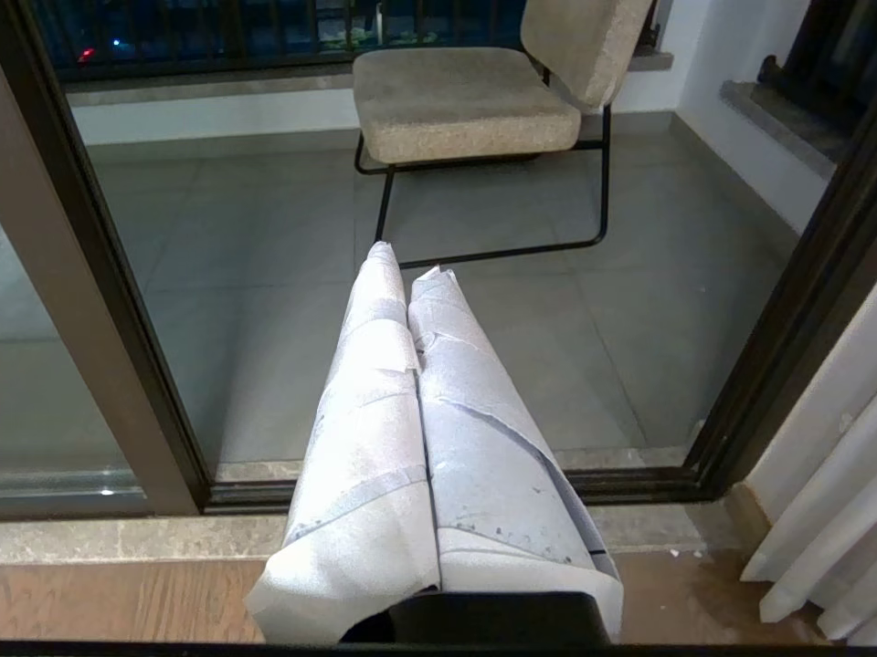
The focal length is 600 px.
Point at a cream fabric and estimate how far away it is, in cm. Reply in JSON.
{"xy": [452, 103], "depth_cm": 152.1}
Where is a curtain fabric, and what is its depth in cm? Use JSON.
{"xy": [847, 555], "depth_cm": 80.2}
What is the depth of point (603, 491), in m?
1.11
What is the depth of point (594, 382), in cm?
135.1
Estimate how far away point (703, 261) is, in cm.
163.4
